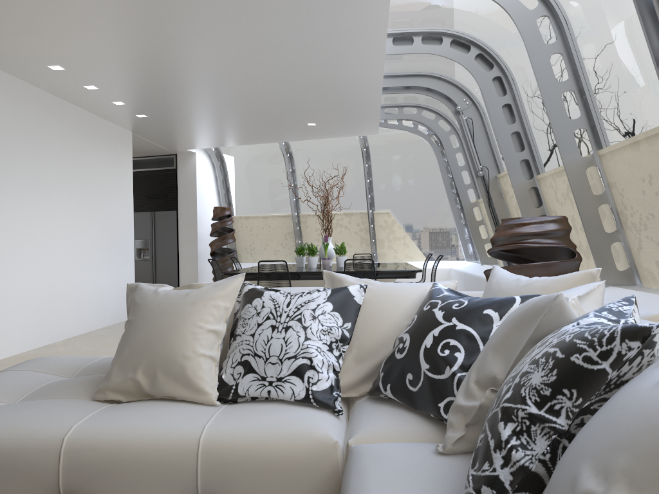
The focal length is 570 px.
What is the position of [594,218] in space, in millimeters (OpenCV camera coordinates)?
(1976, -213, 4249)

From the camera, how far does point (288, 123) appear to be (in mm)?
8524

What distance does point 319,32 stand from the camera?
489 cm

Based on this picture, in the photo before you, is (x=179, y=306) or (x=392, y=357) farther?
(x=179, y=306)

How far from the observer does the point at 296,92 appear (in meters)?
6.81

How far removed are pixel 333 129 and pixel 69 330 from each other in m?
4.79

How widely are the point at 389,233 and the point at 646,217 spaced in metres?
7.37

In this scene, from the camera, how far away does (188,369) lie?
7.11 ft

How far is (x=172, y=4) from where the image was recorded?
4269 mm

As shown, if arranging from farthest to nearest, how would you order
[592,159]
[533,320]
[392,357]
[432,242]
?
[432,242], [592,159], [392,357], [533,320]

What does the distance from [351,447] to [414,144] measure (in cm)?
920

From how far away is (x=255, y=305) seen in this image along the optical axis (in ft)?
7.67

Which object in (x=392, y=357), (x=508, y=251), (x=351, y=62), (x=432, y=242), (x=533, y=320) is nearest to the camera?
(x=533, y=320)

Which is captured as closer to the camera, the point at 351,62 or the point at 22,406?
the point at 22,406

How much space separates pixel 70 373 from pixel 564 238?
2.90 metres

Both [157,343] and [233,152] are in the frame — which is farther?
[233,152]

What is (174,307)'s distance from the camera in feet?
7.55

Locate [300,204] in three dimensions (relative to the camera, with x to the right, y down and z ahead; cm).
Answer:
(-58, -87, 1156)

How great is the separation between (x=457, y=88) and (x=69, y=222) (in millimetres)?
5129

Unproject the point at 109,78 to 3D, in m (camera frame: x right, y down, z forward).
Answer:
(-2.35, -1.80, 6.11)

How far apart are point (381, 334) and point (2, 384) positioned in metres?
1.69

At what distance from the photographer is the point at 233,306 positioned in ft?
7.76

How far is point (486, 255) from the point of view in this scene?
29.0 ft
